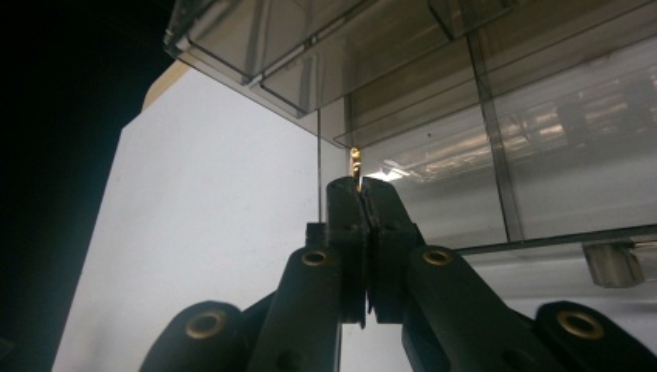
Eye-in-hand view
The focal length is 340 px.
Prompt: Give the 3D distance separating the spot at pixel (x=509, y=51) and the spot at pixel (x=223, y=24).
Response: roughly 11.4 cm

Prompt: I'd like the distance from the camera to the spot at pixel (x=473, y=112).
Response: roughly 14.5 cm

Prompt: Report the depth value at the spot at pixel (x=93, y=292).
Response: roughly 43.1 cm

